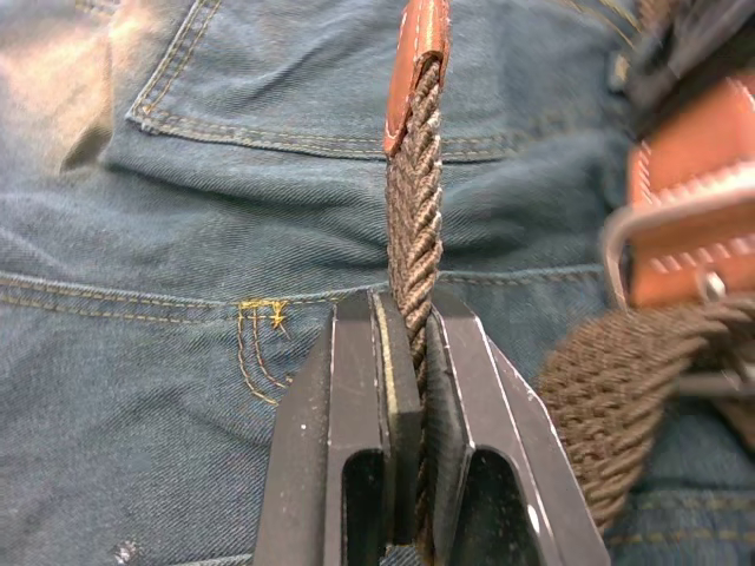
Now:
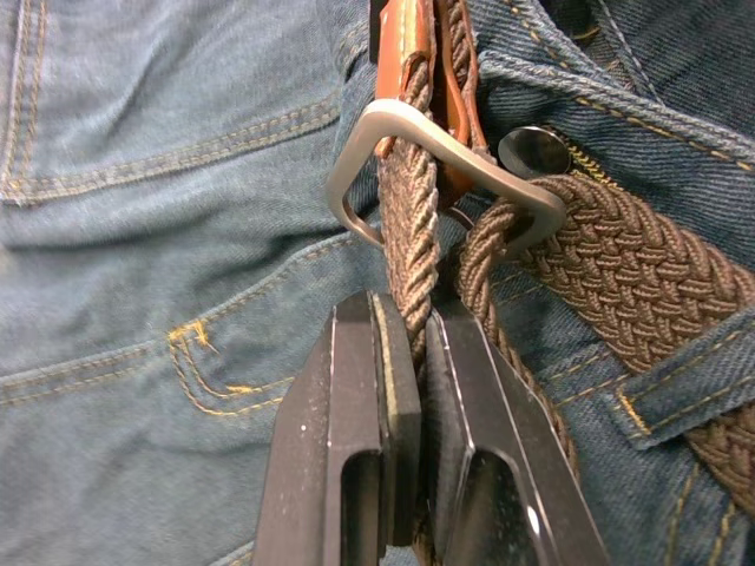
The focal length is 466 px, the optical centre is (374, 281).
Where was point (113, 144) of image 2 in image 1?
[250, 109]
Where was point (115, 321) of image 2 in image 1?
[190, 269]
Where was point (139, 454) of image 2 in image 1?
[163, 412]
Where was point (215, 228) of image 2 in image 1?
[333, 219]
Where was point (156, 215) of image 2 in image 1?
[274, 185]
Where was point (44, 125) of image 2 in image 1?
[193, 69]
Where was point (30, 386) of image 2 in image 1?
[80, 300]
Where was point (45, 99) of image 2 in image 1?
[203, 48]
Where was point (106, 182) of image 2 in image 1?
[232, 139]
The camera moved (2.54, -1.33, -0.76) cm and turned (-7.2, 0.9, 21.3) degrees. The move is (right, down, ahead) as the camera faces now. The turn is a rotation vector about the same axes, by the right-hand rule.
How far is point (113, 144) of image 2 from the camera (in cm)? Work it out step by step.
Match in image 1: (250, 109)
Lens distortion: small
Without the rotation = (250, 109) rotated by (7.2, -0.9, -21.3) degrees = (168, 102)
Parallax in x = 168 − 113 = 55 px
Pixels from centre = 168 − 374 = -206 px
Depth = (focal length × move right − pixels from centre × move ahead) / parallax = (466 × 2.54 − (-206) × (-0.76)) / 55 = (1183.64 − 156.56) / 55 = 1027.08 / 55 = 18.7 cm
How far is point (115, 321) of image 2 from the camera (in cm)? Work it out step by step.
Match in image 1: (190, 269)
Lens distortion: small
Without the rotation = (190, 269) rotated by (7.2, -0.9, -21.3) degrees = (179, 281)
Parallax in x = 179 − 115 = 64 px
Pixels from centre = 179 − 374 = -195 px
Depth = (focal length × move right − pixels from centre × move ahead) / parallax = (466 × 2.54 − (-195) × (-0.76)) / 64 = (1183.64 − 148.2) / 64 = 1035.44 / 64 = 16.2 cm
